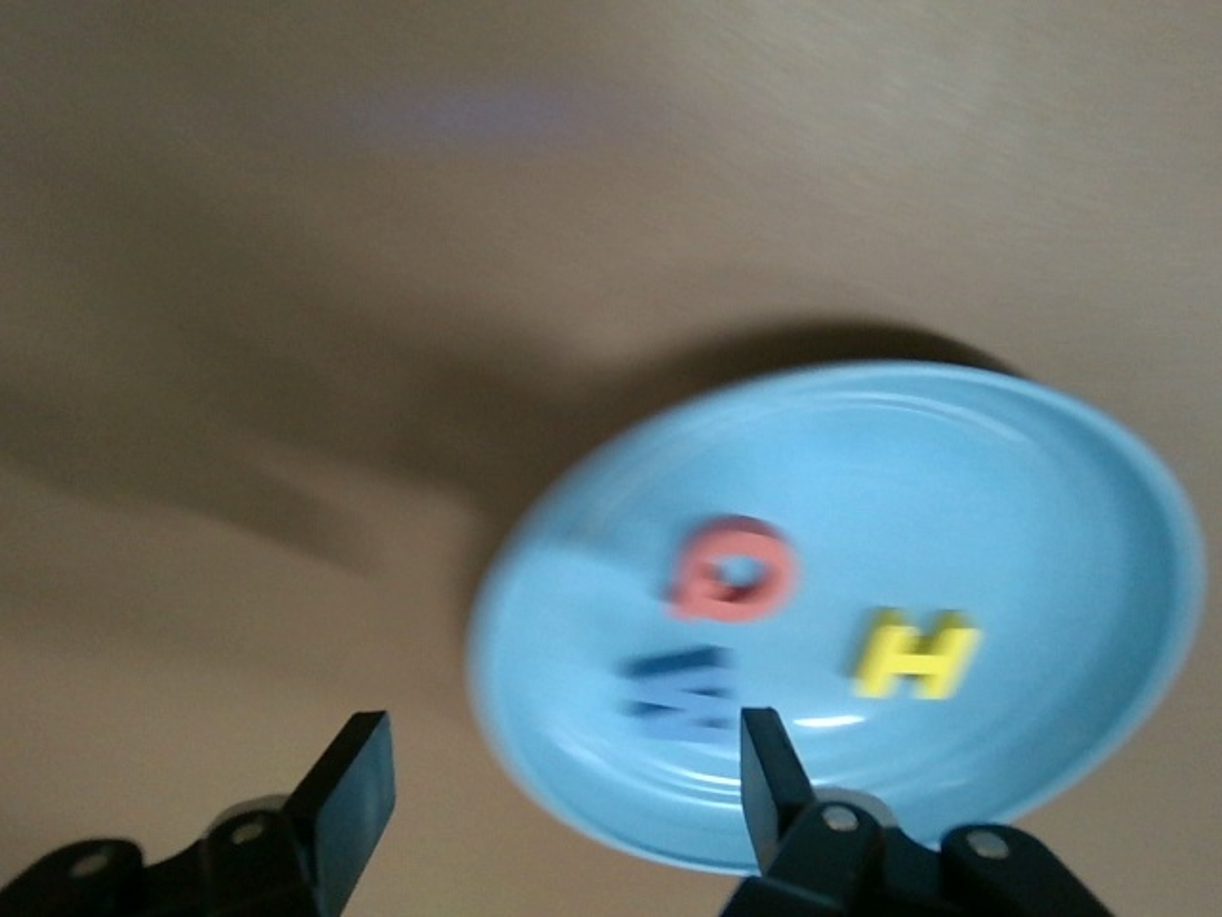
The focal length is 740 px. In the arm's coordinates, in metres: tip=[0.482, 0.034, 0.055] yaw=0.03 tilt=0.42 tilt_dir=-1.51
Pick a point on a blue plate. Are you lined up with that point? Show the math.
Blue plate: at (1070, 478)
Where the gripper would land: (571, 587)
Offset right in the image ≈ 0.129 m
Offset up in the image ≈ 0.034 m
Image right, in the arm's axes = (cos(yaw), sin(yaw)) = (cos(0.03), sin(0.03)) = (1.000, 0.030)
Image up, in the arm's axes = (-sin(yaw), cos(yaw)) = (-0.030, 1.000)
Move = offset right * image right + offset up * image up = 0.129 * (1.000, 0.030) + 0.034 * (-0.030, 1.000) = (0.128, 0.038) m
Goal = tip + move = (0.482, 0.034) + (0.128, 0.038) = (0.610, 0.072) m
Length of the move = sqrt(0.128^2 + 0.038^2) = 0.134 m
Lined up (within 0.02 m)? 0.134 >= 0.02, so no
